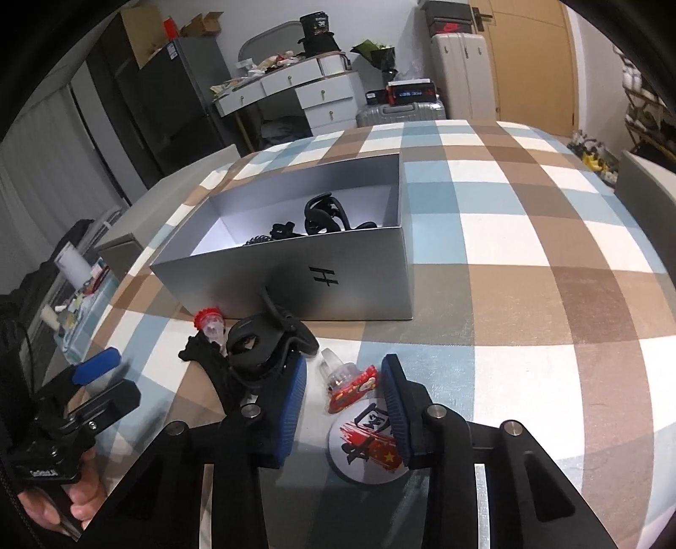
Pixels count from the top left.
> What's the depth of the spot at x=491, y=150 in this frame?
The estimated depth of the spot at x=491, y=150 from the camera is 27.7 centimetres.
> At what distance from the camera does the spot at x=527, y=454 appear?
The camera depth at the spot at x=527, y=454 is 5.1 centimetres.
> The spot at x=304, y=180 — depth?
The distance between the camera and the spot at x=304, y=180 comes out to 19.1 centimetres.
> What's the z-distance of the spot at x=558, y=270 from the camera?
Seen from the camera, the spot at x=558, y=270 lies at a depth of 13.6 centimetres.
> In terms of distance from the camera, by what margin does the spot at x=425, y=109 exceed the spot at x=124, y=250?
The distance from the camera to the spot at x=425, y=109 exceeds that to the spot at x=124, y=250 by 59.3 centimetres.
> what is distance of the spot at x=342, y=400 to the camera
Relative to the camera, the spot at x=342, y=400 sits at a depth of 11.6 centimetres.
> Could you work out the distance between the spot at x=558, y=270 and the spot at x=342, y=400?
The distance of the spot at x=558, y=270 from the spot at x=342, y=400 is about 16.5 centimetres.
